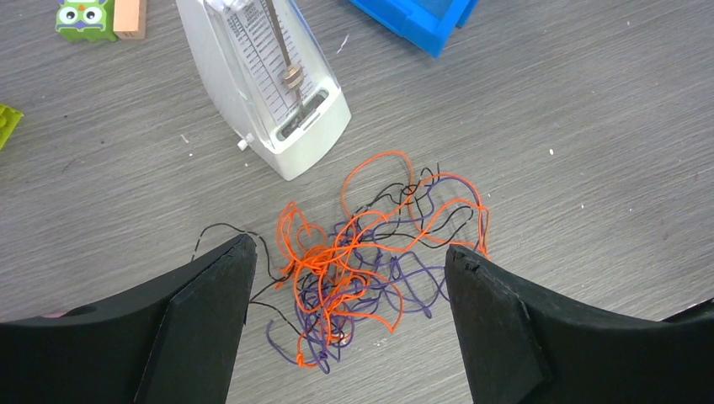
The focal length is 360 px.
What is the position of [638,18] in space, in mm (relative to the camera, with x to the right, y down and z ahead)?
(306, -200, 391)

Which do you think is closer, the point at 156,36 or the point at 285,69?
the point at 285,69

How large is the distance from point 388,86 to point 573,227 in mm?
232

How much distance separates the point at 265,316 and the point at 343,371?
88 mm

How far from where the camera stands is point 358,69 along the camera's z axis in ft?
1.224

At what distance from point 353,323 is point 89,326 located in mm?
296

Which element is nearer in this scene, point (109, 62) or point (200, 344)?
point (200, 344)

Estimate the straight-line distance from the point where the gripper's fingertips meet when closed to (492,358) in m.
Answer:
0.070

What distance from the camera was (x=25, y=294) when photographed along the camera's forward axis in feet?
1.094

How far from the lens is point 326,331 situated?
0.294 m

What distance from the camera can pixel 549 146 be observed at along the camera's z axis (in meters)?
0.368

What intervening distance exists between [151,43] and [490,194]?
377 mm

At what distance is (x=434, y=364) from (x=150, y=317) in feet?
1.029

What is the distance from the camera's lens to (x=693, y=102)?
1.246 feet

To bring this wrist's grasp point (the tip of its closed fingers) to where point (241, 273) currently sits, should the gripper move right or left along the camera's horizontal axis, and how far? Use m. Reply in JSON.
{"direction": "left", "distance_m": 0.038}

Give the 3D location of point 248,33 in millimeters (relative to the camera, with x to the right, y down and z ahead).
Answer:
(-58, -92, 195)

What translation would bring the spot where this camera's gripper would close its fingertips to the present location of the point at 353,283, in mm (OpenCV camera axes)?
(0, 52, 172)

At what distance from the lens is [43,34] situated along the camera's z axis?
36.8 cm

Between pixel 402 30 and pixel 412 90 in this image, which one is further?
pixel 412 90

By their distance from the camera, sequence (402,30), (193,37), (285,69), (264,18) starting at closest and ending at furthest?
(264,18) → (193,37) → (285,69) → (402,30)

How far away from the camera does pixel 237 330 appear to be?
0.415 ft

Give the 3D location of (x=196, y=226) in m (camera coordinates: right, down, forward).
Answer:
(-0.153, 0.023, 0.346)

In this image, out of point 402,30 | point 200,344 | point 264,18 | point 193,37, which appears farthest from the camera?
point 402,30

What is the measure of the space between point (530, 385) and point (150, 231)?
1.167 ft

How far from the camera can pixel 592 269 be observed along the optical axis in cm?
35.2

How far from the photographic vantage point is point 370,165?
14.17 inches

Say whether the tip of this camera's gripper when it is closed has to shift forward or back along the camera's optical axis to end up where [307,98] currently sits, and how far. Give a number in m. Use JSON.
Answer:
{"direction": "forward", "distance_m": 0.138}
